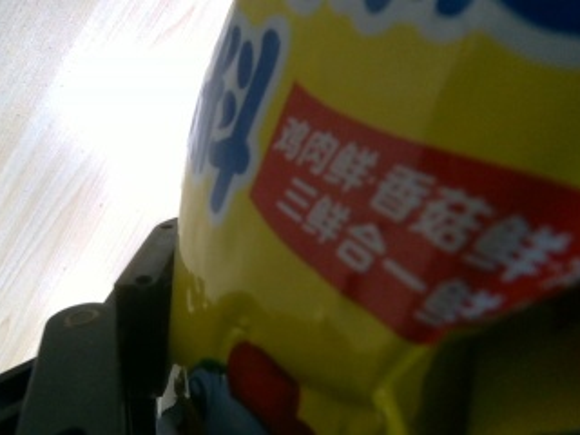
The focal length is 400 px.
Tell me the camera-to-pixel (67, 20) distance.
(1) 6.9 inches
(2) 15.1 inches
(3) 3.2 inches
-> 1
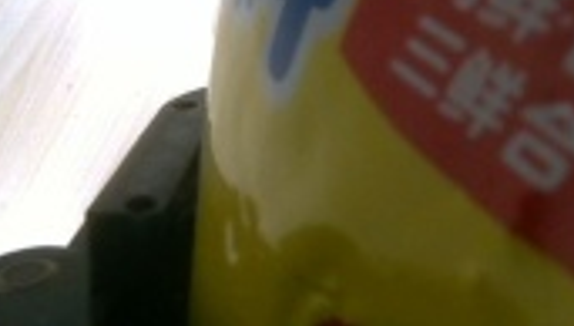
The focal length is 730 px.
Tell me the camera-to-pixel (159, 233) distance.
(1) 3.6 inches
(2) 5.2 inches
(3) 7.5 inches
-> 1
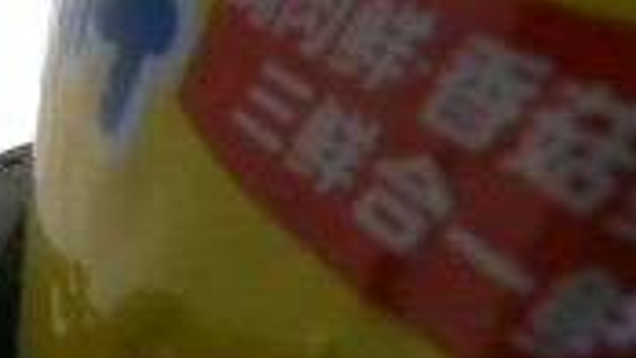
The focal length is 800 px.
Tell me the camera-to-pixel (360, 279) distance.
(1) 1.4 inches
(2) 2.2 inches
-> 2
